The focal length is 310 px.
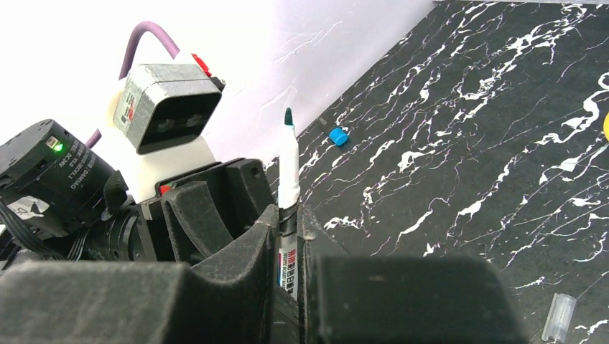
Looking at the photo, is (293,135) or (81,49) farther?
(81,49)

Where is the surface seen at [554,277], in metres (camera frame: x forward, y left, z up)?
(0.290, -0.235, -0.097)

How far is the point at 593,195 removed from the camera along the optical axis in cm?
31.1

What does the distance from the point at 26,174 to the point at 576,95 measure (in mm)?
541

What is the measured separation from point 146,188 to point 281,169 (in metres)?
0.075

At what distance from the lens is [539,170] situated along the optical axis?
35.3cm

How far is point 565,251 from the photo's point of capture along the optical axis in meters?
0.297

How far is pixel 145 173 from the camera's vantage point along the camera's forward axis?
0.524 feet

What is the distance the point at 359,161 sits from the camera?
0.523 meters

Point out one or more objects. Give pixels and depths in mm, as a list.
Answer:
- blue cap (337, 136): 568 mm

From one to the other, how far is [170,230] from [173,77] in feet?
0.244

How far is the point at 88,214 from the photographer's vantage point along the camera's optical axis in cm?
19.3

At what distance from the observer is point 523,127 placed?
395 mm

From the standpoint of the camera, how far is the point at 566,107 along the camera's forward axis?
0.380m

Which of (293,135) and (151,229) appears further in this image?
(151,229)

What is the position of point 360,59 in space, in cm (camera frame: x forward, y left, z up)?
(67.5, -12.0, 25.1)

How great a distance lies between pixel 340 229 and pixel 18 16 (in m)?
0.551
